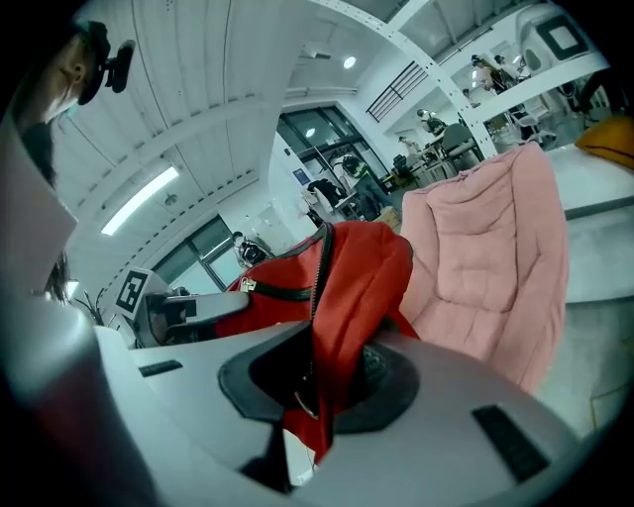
Point 261,231 has a depth from the camera of 2.62m.
The z-distance from the camera to point 331,200 is 3.29m.
The vector from point 367,218 to point 261,231 has a length of 1.86m.
Comparing point 196,238 with point 211,141, the nearer to the camera is point 211,141.
